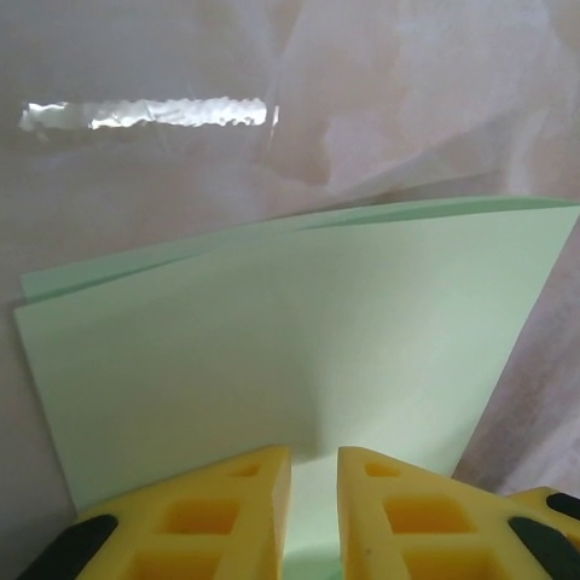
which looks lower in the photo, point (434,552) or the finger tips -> point (434,552)
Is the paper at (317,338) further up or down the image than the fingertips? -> up
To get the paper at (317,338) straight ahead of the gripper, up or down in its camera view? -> up
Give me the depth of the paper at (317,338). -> roughly 0.09 m
